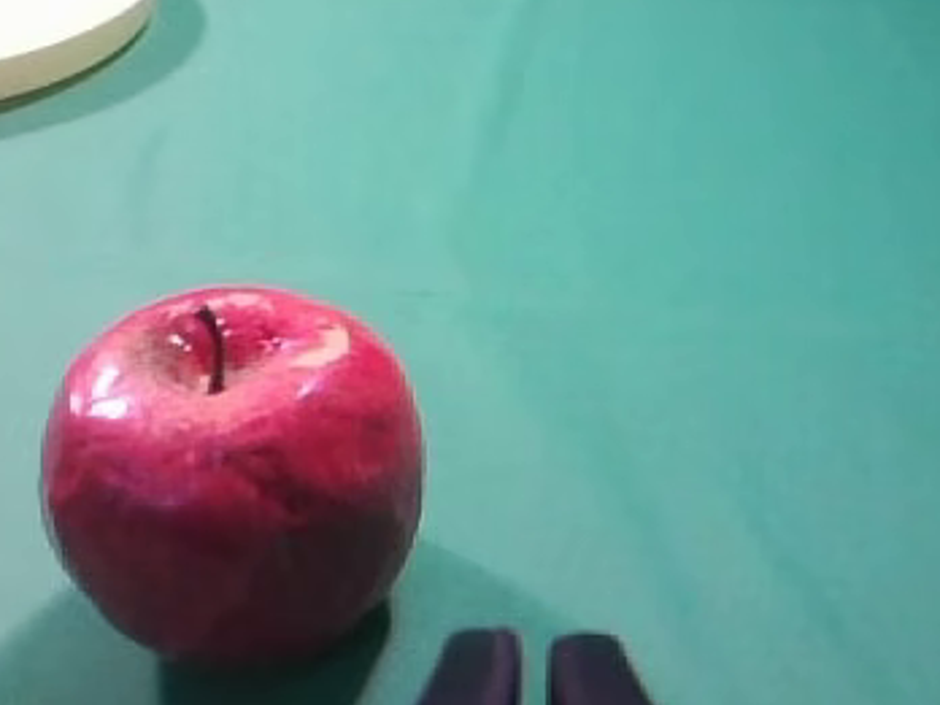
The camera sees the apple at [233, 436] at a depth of 25.2 cm.
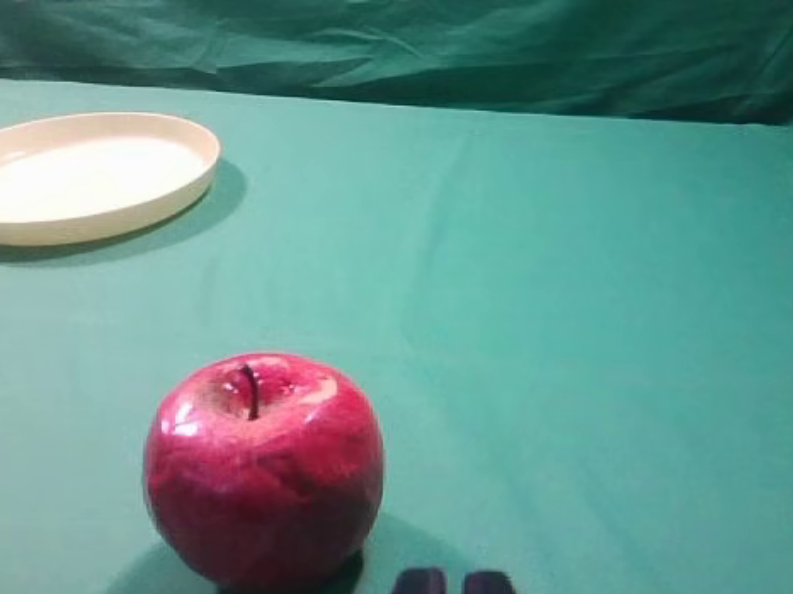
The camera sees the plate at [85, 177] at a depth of 57.6 cm.
